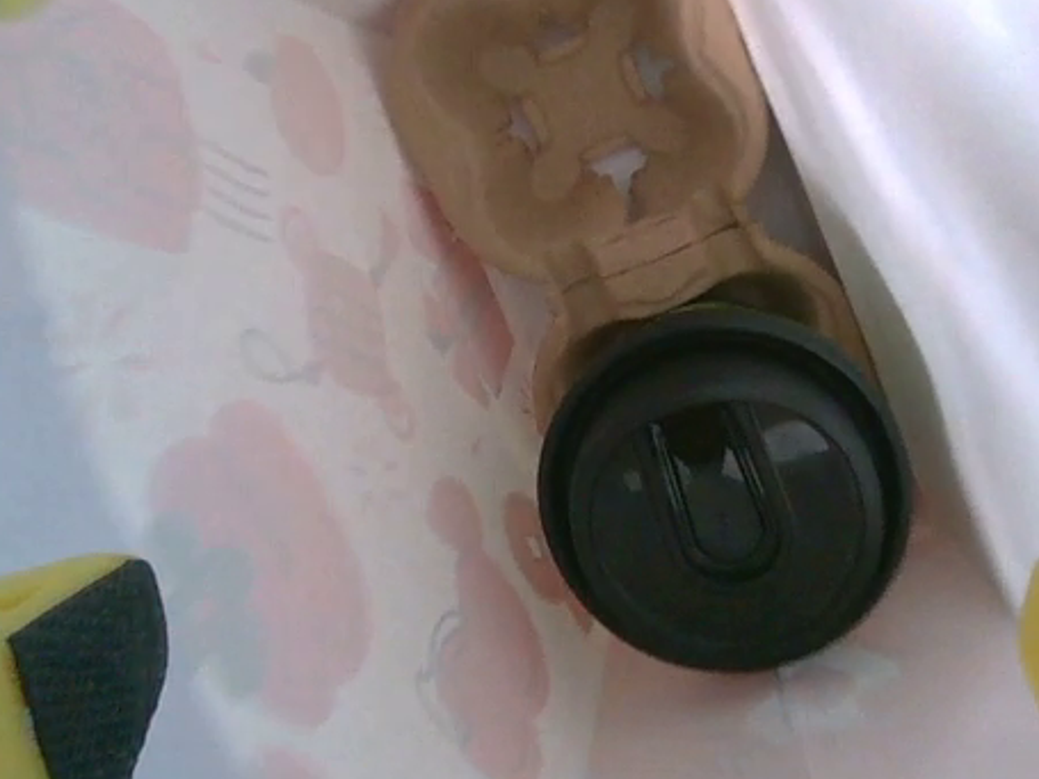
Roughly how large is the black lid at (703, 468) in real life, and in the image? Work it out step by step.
True size ≈ 8.3 cm
Endpoints: (597, 362), (855, 620)
Size in pixels = √((855 − 597)² + (620 − 362)²) = 365 px
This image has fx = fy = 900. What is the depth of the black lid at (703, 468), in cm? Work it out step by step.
Distance from the camera = focal length × true size ÷ size in pixels = 900 × 8.3 ÷ 365 = 20.5 cm
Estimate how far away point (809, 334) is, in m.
0.204
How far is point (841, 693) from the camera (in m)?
0.200
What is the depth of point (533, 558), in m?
0.236
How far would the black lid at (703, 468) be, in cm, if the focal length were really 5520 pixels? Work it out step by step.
Distance from the camera = focal length × true size ÷ size in pixels = 5520 × 8.3 ÷ 365 = 125.5 cm
